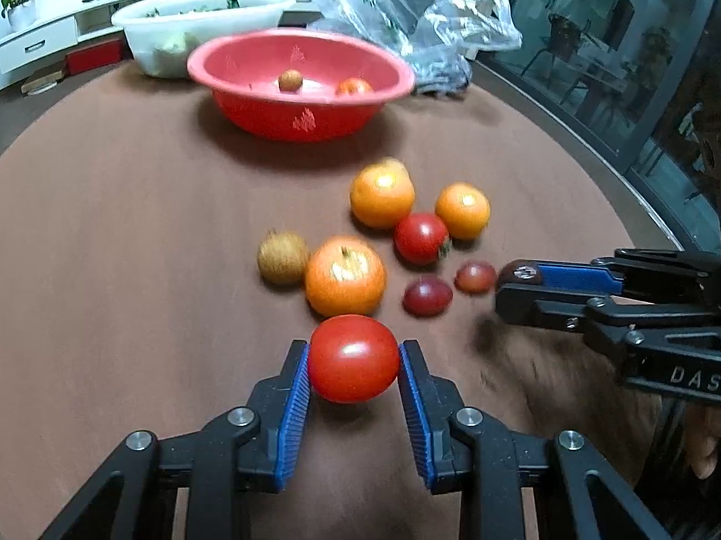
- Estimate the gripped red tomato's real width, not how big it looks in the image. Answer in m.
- Roughly 0.030m
